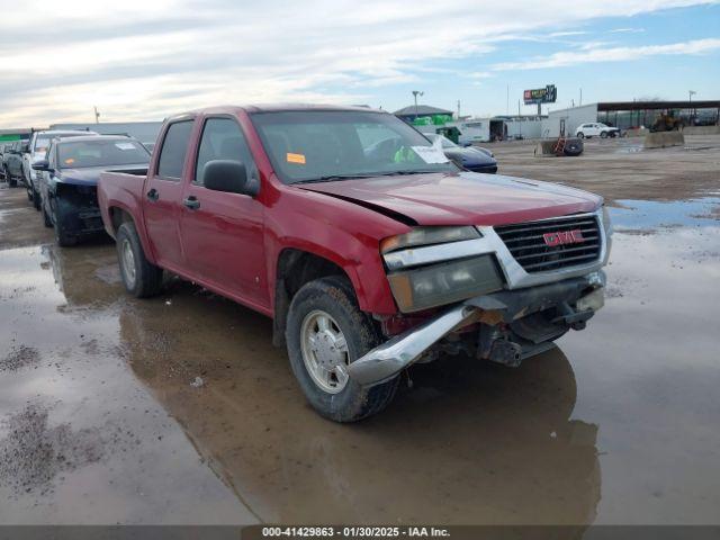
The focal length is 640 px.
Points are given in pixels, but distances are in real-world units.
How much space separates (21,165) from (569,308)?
70.8 feet

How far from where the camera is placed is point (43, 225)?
12.6 meters

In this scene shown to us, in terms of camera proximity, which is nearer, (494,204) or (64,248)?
(494,204)

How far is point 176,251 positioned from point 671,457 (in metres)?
4.06

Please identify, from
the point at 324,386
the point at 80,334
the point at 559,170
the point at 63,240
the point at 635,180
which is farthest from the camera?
the point at 559,170

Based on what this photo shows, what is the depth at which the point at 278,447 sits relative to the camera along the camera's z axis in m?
3.53

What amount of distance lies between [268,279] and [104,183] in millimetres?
3746

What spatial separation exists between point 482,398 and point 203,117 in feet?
10.2

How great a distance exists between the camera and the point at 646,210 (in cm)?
1095

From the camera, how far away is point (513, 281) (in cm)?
327

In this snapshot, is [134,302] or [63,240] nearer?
[134,302]

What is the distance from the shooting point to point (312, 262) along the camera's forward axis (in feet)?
13.0

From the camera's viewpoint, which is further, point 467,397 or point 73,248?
point 73,248

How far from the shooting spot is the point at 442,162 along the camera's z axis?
4.92m

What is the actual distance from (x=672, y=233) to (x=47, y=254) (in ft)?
29.8

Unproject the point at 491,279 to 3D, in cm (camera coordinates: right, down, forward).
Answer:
(67, 5, 323)

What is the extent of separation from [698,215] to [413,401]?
8.11 meters

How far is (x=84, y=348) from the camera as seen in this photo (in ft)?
17.3

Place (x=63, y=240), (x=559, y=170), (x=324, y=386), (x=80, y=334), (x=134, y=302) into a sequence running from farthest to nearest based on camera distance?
(x=559, y=170), (x=63, y=240), (x=134, y=302), (x=80, y=334), (x=324, y=386)

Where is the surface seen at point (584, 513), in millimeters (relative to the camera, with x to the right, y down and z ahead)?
(1011, 1097, 2867)

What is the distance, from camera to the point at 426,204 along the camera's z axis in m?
3.47

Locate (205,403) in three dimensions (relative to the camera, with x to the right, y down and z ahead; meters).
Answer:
(-1.01, 0.87, 4.14)

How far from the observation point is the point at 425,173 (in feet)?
15.3
